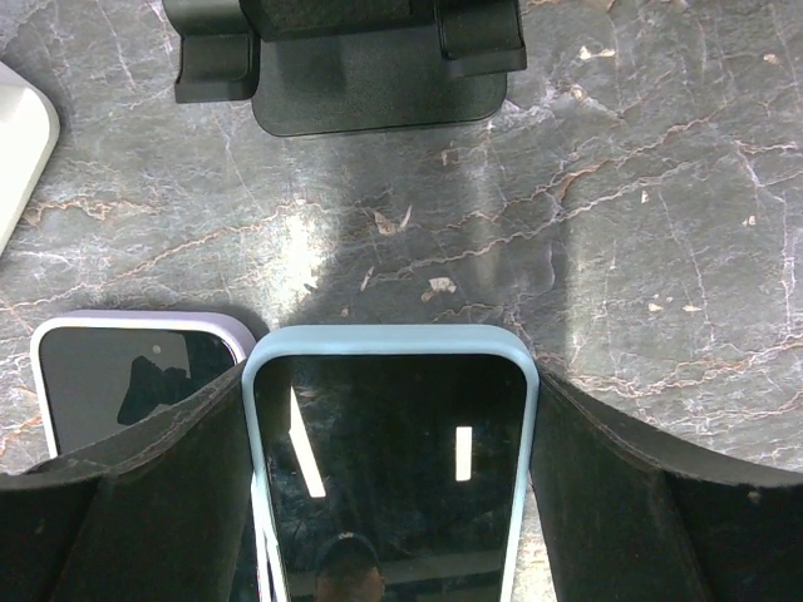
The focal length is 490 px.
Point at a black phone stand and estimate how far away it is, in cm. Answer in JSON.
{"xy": [351, 63], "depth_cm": 13.0}
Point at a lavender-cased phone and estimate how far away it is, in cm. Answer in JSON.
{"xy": [118, 376], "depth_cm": 15.7}
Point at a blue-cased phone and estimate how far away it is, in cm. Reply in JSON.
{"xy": [389, 489], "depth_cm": 14.2}
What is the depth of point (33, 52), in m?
0.14
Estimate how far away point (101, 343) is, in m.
0.15
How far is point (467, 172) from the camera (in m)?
0.14
